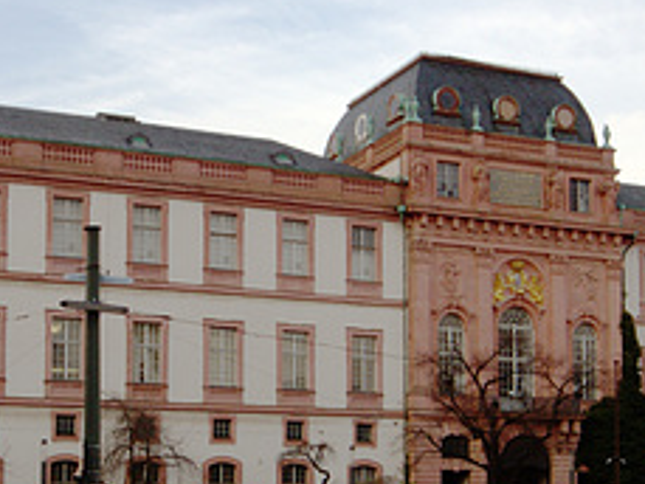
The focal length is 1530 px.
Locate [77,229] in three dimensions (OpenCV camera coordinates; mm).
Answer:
(-9414, -485, 58716)

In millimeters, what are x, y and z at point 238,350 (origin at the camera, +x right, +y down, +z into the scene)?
(-3386, 4341, 61293)

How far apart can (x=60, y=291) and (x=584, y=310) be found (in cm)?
2416

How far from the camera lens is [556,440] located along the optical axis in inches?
2592

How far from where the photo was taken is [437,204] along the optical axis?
65489mm

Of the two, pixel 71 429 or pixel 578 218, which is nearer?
pixel 71 429

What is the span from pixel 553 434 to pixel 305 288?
41.2 feet

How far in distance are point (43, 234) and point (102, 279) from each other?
2628 centimetres

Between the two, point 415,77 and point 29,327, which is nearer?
point 29,327

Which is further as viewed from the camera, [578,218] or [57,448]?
[578,218]

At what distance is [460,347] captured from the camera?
6576cm

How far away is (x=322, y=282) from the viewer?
208 ft

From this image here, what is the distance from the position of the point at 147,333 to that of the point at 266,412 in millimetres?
5883

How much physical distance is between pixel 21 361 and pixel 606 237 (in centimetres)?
2759

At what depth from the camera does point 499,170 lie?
67.5 meters

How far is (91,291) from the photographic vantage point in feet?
101

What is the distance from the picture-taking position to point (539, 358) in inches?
2600

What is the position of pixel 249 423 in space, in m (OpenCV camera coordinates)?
(-2.92, 7.23, 60.96)

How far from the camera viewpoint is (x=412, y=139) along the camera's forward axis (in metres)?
65.5

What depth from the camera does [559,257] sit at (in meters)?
68.3

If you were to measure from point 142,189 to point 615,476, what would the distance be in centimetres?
2318
